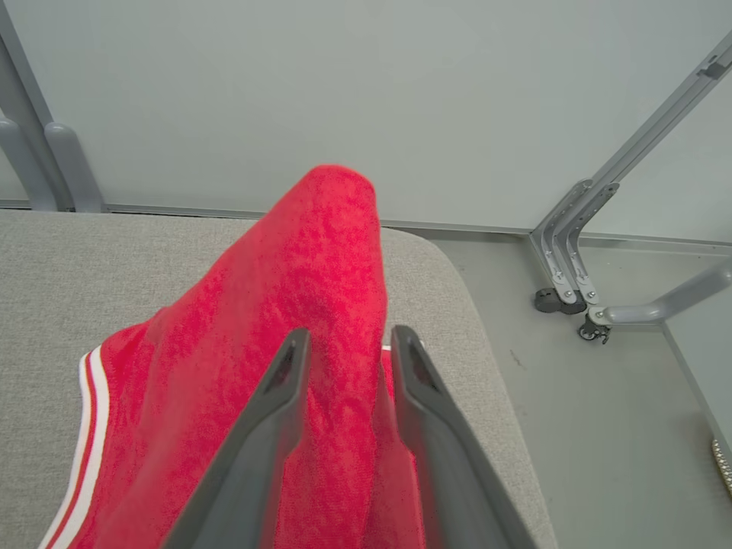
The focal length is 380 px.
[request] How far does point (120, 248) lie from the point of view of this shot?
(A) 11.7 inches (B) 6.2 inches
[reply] A
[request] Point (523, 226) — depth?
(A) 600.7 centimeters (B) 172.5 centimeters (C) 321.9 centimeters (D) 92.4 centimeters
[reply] D
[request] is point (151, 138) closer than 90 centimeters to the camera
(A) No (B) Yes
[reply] B
